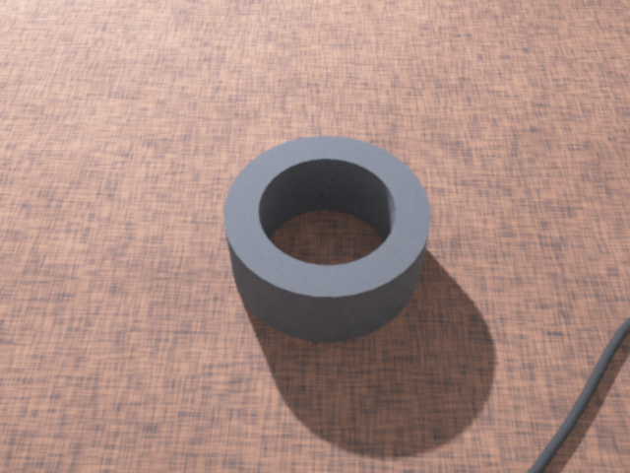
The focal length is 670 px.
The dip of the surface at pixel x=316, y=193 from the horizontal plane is 90°.
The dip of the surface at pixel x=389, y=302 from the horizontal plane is 90°.
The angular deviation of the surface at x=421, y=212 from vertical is 90°.
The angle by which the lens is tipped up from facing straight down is 37°.
